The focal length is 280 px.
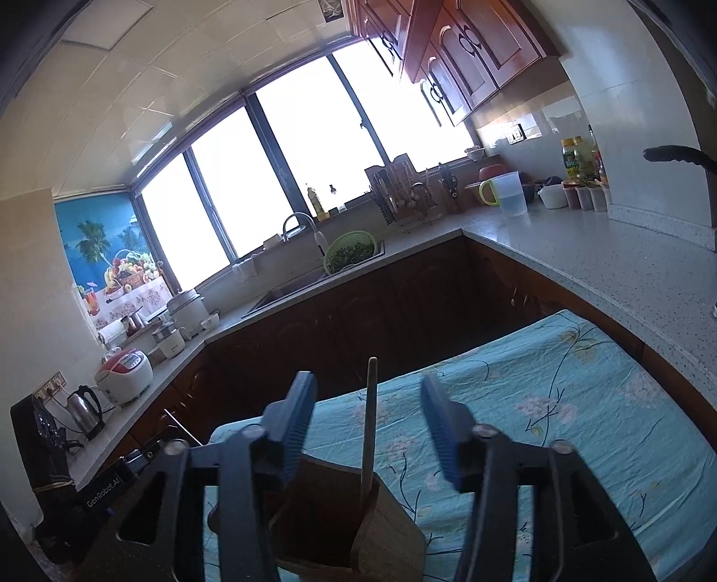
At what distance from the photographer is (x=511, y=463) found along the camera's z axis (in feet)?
0.198

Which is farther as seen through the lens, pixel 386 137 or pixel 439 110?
pixel 386 137

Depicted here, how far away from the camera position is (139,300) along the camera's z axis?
4.864 ft

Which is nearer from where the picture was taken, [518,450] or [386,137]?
[518,450]

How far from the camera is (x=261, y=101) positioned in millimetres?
1441

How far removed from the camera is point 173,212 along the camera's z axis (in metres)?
1.728

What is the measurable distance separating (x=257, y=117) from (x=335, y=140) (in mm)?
600

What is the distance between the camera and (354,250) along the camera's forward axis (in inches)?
56.61

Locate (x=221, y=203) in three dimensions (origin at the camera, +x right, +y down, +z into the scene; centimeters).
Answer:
(-106.0, -76.9, 175.0)

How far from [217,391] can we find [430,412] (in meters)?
1.479

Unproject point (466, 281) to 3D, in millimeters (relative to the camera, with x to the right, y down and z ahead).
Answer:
(464, -111, 1179)

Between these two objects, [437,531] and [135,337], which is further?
[135,337]

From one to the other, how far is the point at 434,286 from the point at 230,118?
1.832m

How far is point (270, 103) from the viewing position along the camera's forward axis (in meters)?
1.452

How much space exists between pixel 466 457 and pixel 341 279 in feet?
3.746

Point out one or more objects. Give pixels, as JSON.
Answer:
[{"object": "wooden stick", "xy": [370, 421]}]

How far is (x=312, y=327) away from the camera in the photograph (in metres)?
1.286

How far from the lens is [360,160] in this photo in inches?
65.29
